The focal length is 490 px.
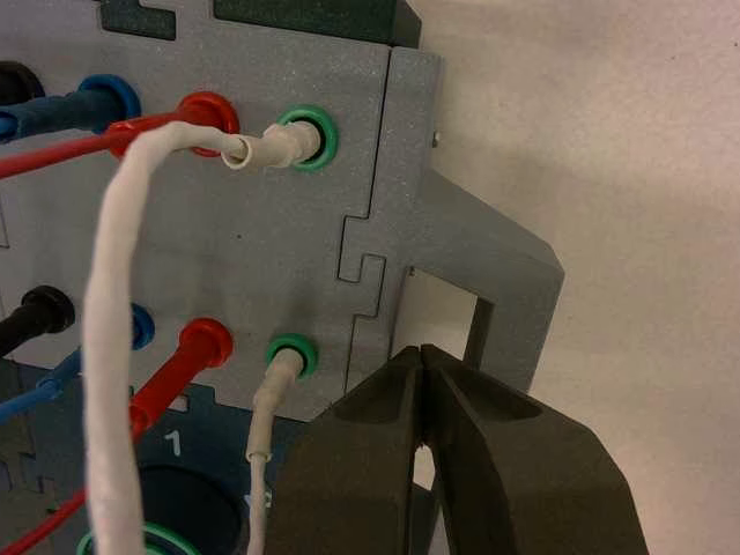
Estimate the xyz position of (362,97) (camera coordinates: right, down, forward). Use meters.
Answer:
(-0.001, -0.035, 0.096)

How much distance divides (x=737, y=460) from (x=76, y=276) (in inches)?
8.40

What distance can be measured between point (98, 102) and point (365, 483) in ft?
0.296

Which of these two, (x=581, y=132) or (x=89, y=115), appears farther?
(x=581, y=132)

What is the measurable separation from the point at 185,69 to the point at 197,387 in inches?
3.19

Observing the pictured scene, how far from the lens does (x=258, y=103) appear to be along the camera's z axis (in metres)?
0.101

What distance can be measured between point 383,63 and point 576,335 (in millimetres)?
110

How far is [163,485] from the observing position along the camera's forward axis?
0.146 metres

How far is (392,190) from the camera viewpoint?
0.336 feet

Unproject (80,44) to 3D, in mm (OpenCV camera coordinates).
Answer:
(-59, -48, 103)

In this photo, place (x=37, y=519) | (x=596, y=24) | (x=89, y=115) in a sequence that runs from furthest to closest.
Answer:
(x=37, y=519)
(x=596, y=24)
(x=89, y=115)

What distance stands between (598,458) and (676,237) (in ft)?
0.313

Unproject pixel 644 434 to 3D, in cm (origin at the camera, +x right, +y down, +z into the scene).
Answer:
(9.6, 5.5, 16.6)

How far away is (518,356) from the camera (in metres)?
0.114

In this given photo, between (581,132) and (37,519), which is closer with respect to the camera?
(581,132)

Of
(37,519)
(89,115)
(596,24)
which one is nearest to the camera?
(89,115)

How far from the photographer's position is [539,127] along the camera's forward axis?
13.6 cm

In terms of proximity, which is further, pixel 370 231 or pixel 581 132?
pixel 581 132

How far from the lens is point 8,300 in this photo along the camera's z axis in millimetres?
133

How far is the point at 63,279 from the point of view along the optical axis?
12.7 centimetres

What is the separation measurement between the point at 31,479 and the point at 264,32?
0.159 m

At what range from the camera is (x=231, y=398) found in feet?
0.441

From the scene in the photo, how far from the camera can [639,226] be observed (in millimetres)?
140
